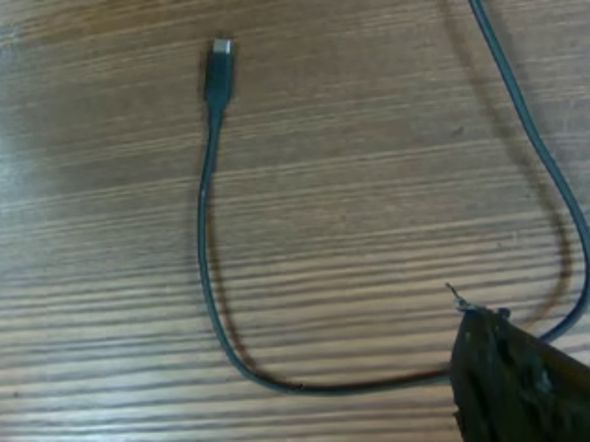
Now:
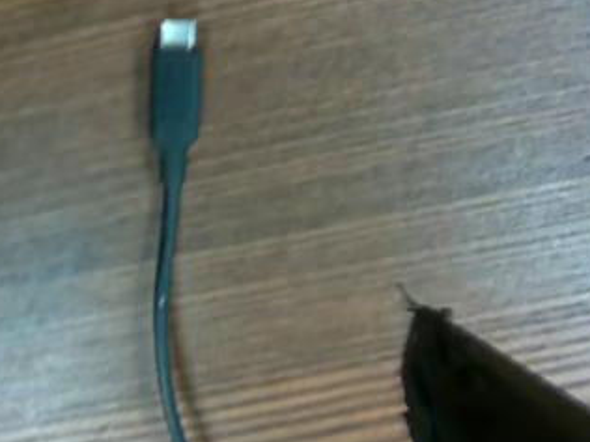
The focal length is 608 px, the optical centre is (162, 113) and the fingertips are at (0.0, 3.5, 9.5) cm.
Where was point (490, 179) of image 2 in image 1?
[396, 141]
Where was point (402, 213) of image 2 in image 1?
[344, 157]
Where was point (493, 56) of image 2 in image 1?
[394, 69]
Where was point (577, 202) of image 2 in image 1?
[451, 159]
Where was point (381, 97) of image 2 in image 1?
[330, 88]
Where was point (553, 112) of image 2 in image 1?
[430, 103]
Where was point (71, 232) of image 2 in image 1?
[158, 153]
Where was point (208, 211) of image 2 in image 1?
[233, 147]
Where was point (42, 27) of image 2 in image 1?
[154, 40]
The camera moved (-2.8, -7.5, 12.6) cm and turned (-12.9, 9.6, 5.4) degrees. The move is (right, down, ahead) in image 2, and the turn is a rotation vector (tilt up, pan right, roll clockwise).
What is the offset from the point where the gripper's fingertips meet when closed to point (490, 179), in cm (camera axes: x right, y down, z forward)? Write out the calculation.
Match in image 1: (396, 141)
Lens distortion: small
Without the rotation = (396, 141) rotated by (12.9, -9.6, -5.4) degrees = (283, -12)
Disparity in x = 283 − 490 = -207 px
Pixels from centre = 283 − 162 = 121 px
Depth = (focal length × move right − pixels from centre × move ahead) ÷ disparity = (608 × (-2.8) − 121 × 12.6) ÷ (-207) = (-1702.4 − 1524.6) ÷ (-207) = -3227 ÷ (-207) = 15.6 cm
Right of the camera = (x − centre x) × depth ÷ focal length = (490 − 162) × 15.6 ÷ 608 = 8.4 cm
Down from the camera = (y − centre y) × depth ÷ focal length = (179 − 113) × 15.6 ÷ 608 = 1.7 cm
From the fingertips = (right, down, depth) − fingertips = (8.4, 1.7, 15.6) − (0.0, 3.5, 9.5) = (8.4, -1.8, 6.1) cm
Between the fingers? no
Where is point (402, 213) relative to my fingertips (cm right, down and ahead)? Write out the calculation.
Match in image 1: (344, 157)
Lens distortion: small
Without the rotation = (344, 157) rotated by (12.9, -9.6, -5.4) degrees = (235, 8)
Disparity in y = 8 − 213 = -205 px
Pixels from centre = 8 − 113 = -105 px
Depth = (focal length × move down − pixels from centre × move ahead) ÷ disparity = (608 × (-7.5) − (-105) × 12.6) ÷ (-205) = (-4560 − (-1323)) ÷ (-205) = -3237 ÷ (-205) = 15.8 cm
Right of the camera = (x − centre x) × depth ÷ focal length = (402 − 162) × 15.8 ÷ 608 = 6.2 cm
Down from the camera = (y − centre y) × depth ÷ focal length = (213 − 113) × 15.8 ÷ 608 = 2.6 cm
From the fingertips = (right, down, depth) − fingertips = (6.2, 2.6, 15.8) − (0.0, 3.5, 9.5) = (6.2, -0.9, 6.3) cm
Between the fingers? no
